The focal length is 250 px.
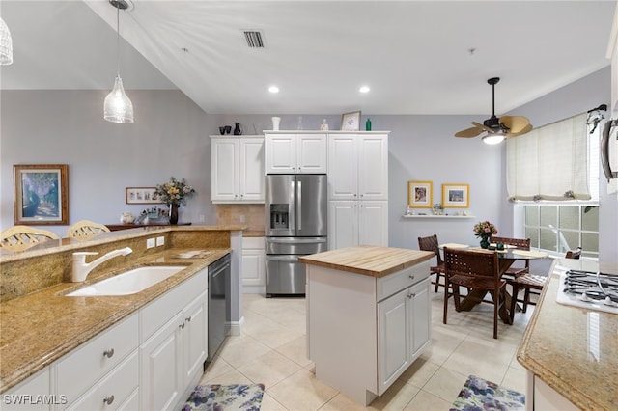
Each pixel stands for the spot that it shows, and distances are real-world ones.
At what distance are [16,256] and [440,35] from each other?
3350 mm

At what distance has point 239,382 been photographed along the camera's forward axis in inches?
76.7

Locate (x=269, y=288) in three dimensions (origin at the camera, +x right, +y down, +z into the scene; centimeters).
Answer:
(-57, 123, 373)

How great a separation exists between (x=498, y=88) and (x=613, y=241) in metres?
2.21

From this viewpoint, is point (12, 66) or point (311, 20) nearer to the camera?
point (311, 20)

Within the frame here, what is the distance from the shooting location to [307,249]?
146 inches

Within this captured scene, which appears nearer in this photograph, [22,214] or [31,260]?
[31,260]

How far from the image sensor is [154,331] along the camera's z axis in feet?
4.31

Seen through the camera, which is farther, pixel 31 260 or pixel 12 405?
pixel 31 260

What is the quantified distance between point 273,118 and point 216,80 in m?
0.98

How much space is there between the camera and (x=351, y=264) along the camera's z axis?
173cm

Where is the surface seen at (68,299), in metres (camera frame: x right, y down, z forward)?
(-1.14, 0.45, 1.20)

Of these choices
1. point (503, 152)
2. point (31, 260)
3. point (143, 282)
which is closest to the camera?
point (31, 260)

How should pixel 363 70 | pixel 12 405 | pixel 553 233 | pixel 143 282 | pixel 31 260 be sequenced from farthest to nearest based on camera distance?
pixel 553 233
pixel 363 70
pixel 143 282
pixel 31 260
pixel 12 405

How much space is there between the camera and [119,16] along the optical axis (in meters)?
2.05

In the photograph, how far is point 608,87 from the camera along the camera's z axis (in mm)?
2855

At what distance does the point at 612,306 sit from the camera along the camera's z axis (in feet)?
3.37

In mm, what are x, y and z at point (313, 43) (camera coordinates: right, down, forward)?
(42, -1569, 2461)

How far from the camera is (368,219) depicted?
389cm

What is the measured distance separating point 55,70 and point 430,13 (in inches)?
204

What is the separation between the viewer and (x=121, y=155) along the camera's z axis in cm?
448

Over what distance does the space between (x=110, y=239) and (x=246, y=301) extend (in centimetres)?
218

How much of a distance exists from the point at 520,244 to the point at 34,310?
464 centimetres
